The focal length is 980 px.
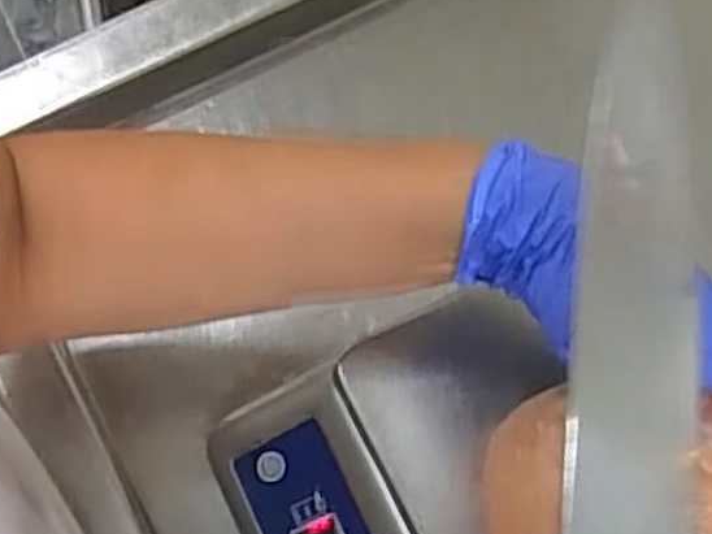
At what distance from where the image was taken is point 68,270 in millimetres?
354

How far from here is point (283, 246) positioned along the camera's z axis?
0.36 metres

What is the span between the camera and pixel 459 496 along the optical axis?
422 millimetres

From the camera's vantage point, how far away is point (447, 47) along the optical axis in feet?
1.96

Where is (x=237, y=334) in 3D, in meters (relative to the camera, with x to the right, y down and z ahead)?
(-0.069, 0.039, 0.544)

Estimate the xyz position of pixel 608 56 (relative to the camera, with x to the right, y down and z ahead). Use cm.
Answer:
(14.4, -12.0, 59.6)

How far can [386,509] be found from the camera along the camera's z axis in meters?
0.45

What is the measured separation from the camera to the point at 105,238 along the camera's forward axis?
1.139 feet

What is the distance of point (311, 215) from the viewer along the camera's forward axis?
352mm

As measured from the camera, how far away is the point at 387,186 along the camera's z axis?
35.3 cm

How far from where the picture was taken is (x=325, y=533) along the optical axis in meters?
0.47
